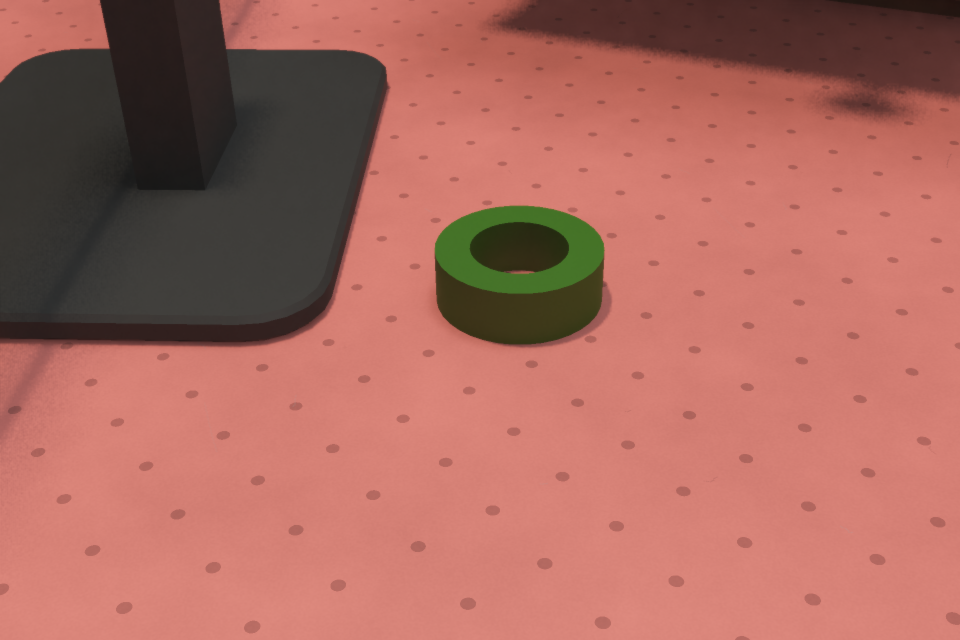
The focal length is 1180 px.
Which object, the spot at x=260, y=309 or the spot at x=87, y=626, has more distance to the camera?
spot at x=260, y=309

From the camera's viewpoint, is the spot at x=417, y=158 closer in than the spot at x=303, y=325? Reply YES or NO.
NO.

Is the spot at x=232, y=143 more than 1000 mm from where the picture was taken? Reply YES or NO.
NO.

Give me the depth of the spot at x=135, y=21. Measure in mm.
397

Can you tell how far the spot at x=94, y=71 is from the camera (mm)?
525

Between the spot at x=260, y=309 and the spot at x=303, y=325, how far is it (mm)?
15

Measure the spot at x=417, y=158 to the spot at x=87, y=626, straight line. Measure in mm.
248

